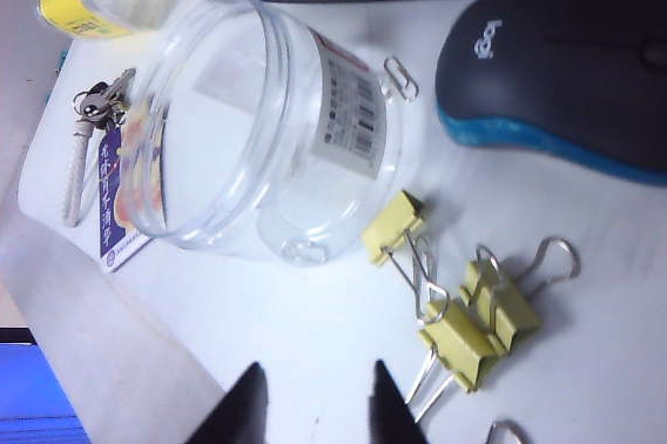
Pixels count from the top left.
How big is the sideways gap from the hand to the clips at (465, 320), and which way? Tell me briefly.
For the clips at (465, 320): 3.7 centimetres right.
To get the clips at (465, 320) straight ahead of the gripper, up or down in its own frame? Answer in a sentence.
You'd move down.
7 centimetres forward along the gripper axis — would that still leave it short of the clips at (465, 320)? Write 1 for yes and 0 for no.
0
